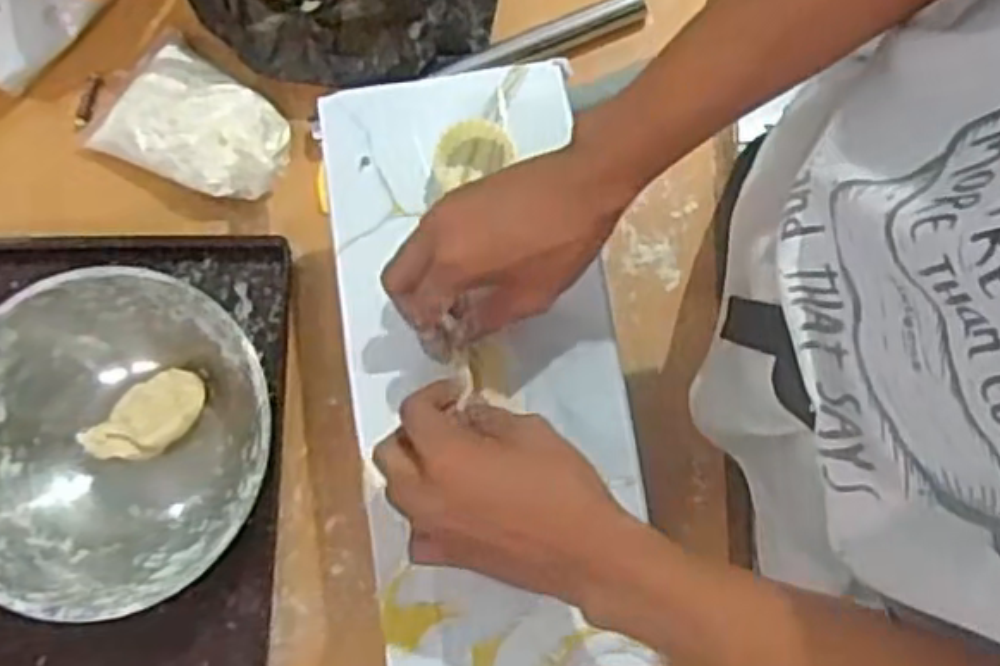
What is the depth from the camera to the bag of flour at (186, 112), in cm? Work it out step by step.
Opposite edges: (107, 87), (283, 175)
Physical size parallel to the image plane ≈ 14.9 cm
Size in pixels = √((283 − 107)² + (175 − 87)²) = 197 px
Focal length ≈ 1020 px
Distance from the camera = focal length × physical size ÷ size in pixels = 1020 × 14.9 ÷ 197 = 77.1 cm
